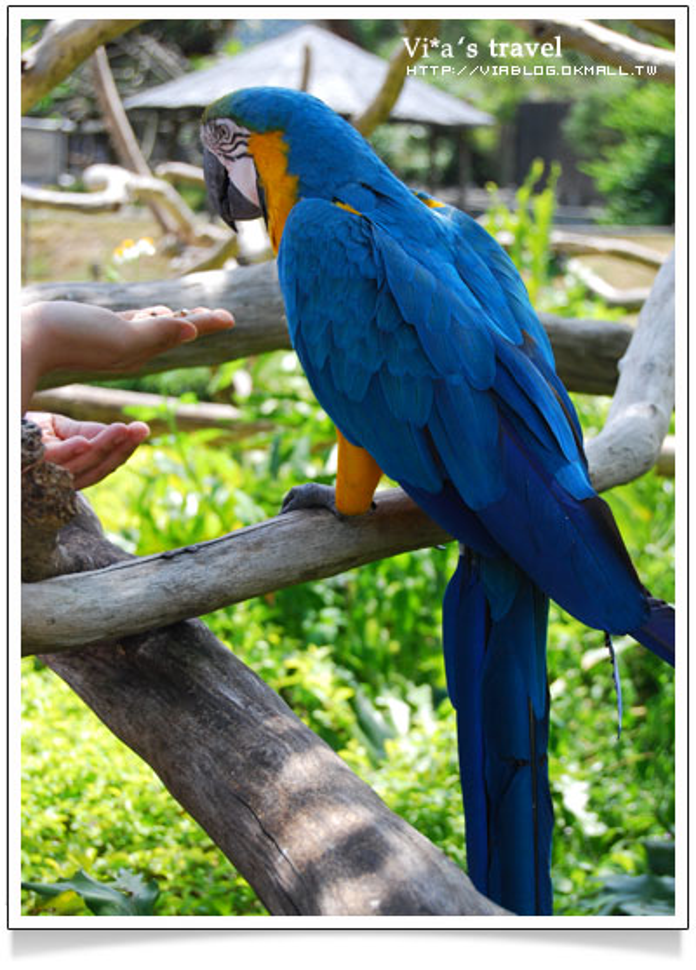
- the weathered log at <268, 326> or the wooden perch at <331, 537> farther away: The weathered log
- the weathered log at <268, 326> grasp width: 0.1 meters
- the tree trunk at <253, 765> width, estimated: 0.1 meters
